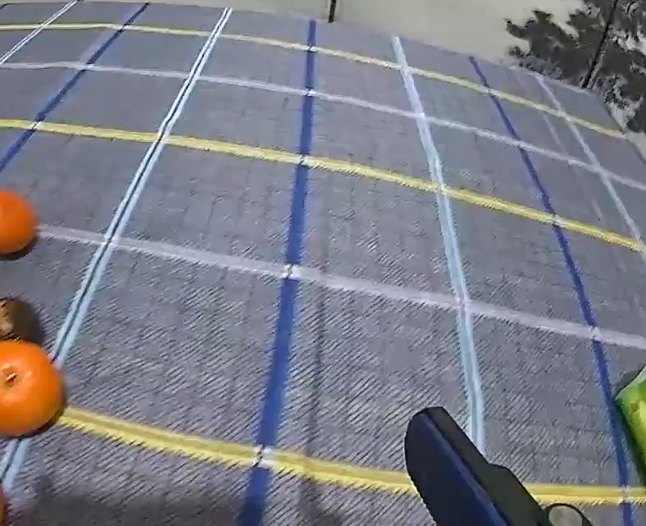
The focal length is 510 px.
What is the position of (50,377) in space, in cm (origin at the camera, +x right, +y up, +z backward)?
(-11.6, -5.1, -19.1)

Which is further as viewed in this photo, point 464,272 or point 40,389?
point 464,272

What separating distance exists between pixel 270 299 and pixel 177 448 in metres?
0.107

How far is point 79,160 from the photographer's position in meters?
0.339

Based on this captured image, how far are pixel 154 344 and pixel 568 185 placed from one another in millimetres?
439

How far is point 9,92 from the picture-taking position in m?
0.391

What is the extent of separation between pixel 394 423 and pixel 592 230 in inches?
12.23

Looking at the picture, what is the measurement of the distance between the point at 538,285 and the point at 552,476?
160 mm

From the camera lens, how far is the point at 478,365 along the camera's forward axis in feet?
0.978

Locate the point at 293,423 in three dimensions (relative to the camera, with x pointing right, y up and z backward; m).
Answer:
(-0.012, -0.078, -0.237)

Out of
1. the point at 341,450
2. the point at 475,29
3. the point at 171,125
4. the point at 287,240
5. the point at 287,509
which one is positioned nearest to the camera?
the point at 287,509

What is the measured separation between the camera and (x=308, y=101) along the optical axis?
1.612 feet

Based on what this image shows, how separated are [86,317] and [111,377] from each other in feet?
0.136

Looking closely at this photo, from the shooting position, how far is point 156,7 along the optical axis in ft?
2.062

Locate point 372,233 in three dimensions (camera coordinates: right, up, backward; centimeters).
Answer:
(3.6, 2.1, -36.2)

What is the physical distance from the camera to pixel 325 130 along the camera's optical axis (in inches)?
18.01

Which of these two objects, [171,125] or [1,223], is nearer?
[1,223]

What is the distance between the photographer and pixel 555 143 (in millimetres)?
544

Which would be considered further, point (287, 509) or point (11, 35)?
point (11, 35)

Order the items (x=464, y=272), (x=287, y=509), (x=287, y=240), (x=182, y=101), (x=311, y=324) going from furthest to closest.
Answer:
1. (x=182, y=101)
2. (x=464, y=272)
3. (x=287, y=240)
4. (x=311, y=324)
5. (x=287, y=509)

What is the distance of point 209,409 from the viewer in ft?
0.752

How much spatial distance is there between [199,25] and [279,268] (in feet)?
1.465

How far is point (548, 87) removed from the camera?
0.672 meters
